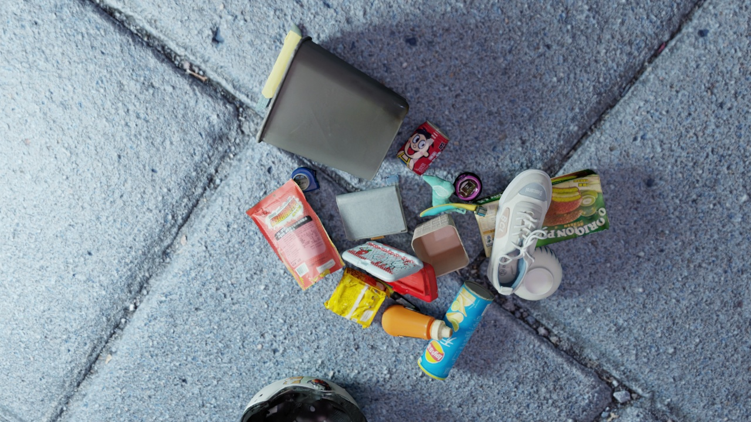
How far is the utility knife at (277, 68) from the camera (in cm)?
104.7
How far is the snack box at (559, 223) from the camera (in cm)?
105.4
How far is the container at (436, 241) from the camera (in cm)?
106.2
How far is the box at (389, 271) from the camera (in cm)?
103.6
